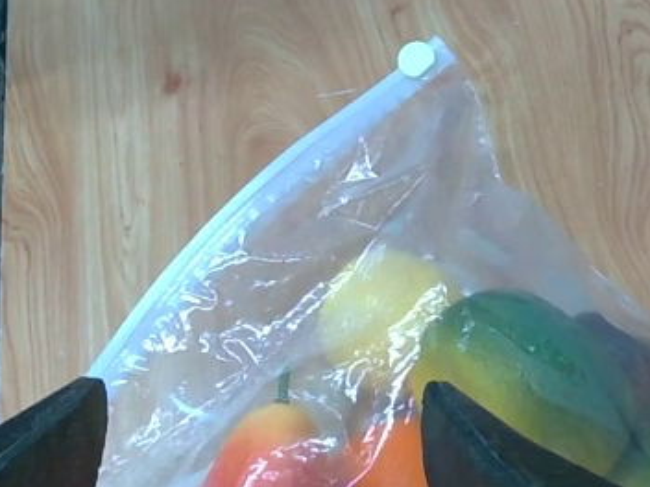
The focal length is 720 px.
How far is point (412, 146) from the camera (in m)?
0.315
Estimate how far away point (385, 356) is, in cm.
24.0
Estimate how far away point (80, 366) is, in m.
0.381
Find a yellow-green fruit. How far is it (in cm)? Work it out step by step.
Position in the image: (508, 347)
Endpoints: (430, 327), (633, 412)
Apparent span = sqrt((633 - 430)^2 + (412 - 327)^2) = 220 px
True span: about 7.1 cm
Distance = focal length * true span / apparent span = 720 * 7.1 / 220 = 23.2 cm
